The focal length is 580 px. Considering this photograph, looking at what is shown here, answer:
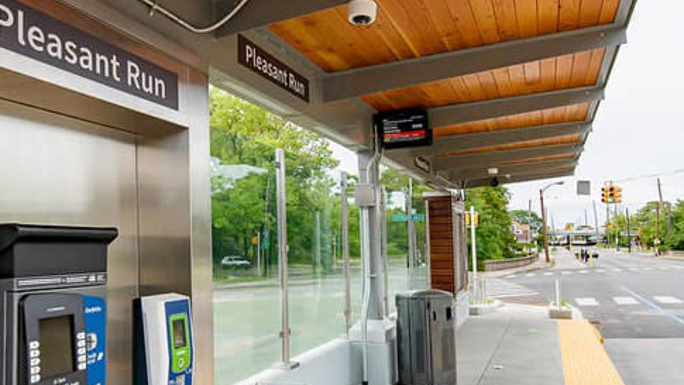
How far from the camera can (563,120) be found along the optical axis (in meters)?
8.45

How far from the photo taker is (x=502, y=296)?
2040 centimetres

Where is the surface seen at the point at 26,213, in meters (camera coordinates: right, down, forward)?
(-1.58, 0.11, 2.77)

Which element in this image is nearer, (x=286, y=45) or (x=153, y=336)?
(x=153, y=336)

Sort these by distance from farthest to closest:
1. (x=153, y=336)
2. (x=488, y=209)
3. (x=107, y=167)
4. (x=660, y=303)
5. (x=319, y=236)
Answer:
(x=488, y=209)
(x=660, y=303)
(x=319, y=236)
(x=107, y=167)
(x=153, y=336)

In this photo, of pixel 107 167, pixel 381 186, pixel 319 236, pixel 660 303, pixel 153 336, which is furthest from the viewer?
pixel 660 303

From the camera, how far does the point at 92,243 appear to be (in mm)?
2393

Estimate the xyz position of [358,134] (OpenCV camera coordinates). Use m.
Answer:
(0.16, -0.62, 6.42)

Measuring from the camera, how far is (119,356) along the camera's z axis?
327 centimetres

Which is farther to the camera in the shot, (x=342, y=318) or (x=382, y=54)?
(x=342, y=318)

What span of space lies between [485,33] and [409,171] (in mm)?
4258

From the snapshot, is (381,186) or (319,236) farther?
(381,186)

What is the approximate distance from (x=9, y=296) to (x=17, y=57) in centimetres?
95

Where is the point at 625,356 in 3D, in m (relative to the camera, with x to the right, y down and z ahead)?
(4.29, 2.52, 9.17)

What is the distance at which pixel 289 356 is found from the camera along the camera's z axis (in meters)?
5.32

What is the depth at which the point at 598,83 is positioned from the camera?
645 centimetres

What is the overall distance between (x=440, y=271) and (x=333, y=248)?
6044mm

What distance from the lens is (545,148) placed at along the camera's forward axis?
10.4 meters

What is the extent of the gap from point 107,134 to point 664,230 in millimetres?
84172

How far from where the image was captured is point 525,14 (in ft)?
14.6

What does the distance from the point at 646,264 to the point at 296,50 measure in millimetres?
42699

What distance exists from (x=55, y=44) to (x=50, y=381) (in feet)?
4.58

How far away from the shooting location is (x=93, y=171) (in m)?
3.19
